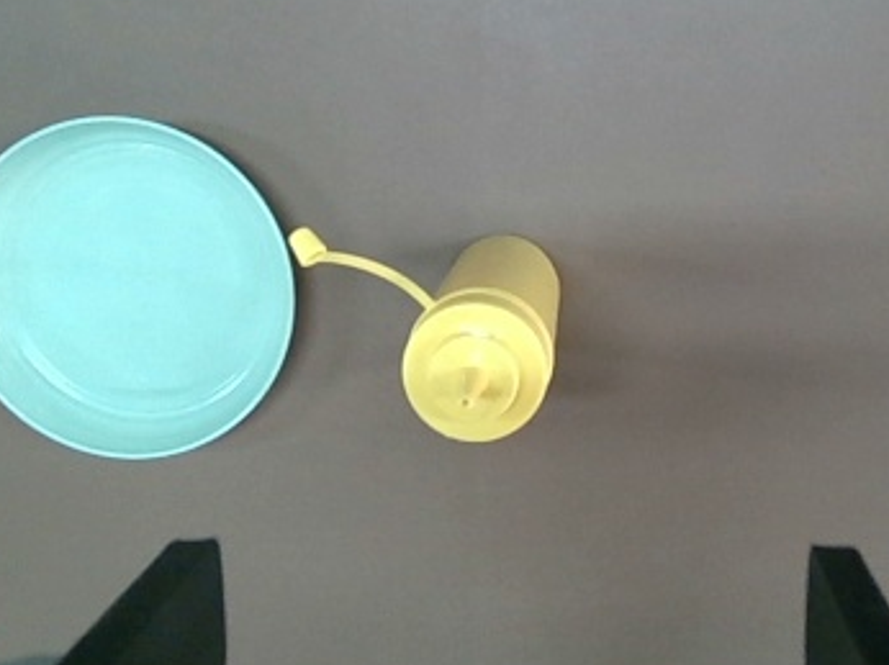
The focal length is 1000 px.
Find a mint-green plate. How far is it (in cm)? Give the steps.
Position in the image: (116, 258)
Edge pixels: (122, 119), (122, 455)
Apparent size = 455 - 119 = 336 px
True size ~ 19.6 cm
Depth = focal length * true size / apparent size = 1000 * 19.6 / 336 = 58.3 cm
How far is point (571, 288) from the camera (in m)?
0.57
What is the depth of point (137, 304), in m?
0.58
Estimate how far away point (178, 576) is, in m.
0.14
